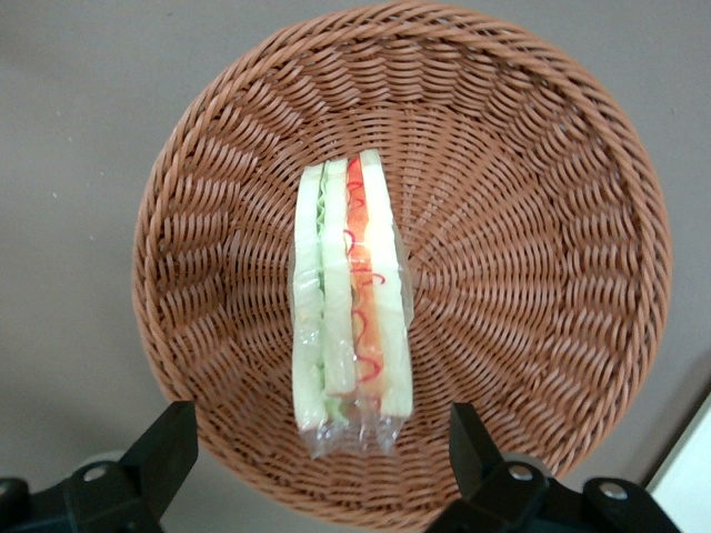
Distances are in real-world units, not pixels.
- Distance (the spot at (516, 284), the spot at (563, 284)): 31 mm
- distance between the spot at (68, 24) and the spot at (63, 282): 165 mm
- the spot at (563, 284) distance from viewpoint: 273 mm
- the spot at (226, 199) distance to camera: 263 mm
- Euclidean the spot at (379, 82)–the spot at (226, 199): 114 mm
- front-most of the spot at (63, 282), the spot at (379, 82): The spot at (379, 82)
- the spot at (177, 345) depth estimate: 251 mm
